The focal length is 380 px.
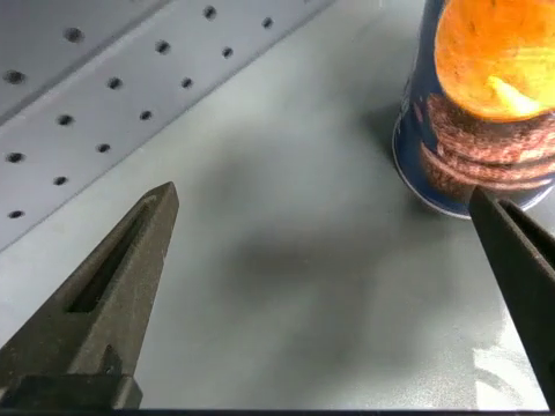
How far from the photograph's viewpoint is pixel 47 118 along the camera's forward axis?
164 mm

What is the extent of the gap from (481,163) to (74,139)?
170mm

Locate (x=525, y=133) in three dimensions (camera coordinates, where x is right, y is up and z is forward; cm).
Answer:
(6.0, 1.8, 8.8)

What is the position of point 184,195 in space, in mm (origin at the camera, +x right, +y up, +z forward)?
(-45, 6, 186)

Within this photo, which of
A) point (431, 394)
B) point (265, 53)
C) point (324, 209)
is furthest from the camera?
point (265, 53)

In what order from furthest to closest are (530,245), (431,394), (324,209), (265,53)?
1. (265,53)
2. (324,209)
3. (431,394)
4. (530,245)

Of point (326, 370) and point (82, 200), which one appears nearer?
point (326, 370)

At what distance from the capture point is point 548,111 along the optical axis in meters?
0.080

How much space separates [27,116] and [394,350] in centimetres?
17.4

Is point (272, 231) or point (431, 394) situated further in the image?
point (272, 231)

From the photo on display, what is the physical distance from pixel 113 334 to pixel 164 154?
13.1 centimetres

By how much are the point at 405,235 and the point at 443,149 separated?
1.99 inches

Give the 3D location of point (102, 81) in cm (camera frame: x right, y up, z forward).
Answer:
(-7.4, 5.4, 16.5)

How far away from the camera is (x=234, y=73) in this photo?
0.204m

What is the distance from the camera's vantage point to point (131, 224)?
0.105 metres

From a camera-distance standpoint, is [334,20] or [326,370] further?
[334,20]

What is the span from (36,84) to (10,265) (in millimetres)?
97

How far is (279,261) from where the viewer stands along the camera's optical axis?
163 millimetres

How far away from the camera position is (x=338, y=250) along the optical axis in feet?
0.523

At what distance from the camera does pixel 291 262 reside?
0.531ft

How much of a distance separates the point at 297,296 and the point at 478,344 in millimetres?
71

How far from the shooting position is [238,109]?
7.73 inches

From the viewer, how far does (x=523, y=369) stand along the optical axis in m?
0.129
